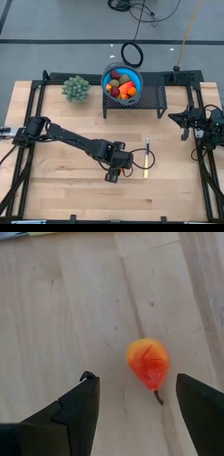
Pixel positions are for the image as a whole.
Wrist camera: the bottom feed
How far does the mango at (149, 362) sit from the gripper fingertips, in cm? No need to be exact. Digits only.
2
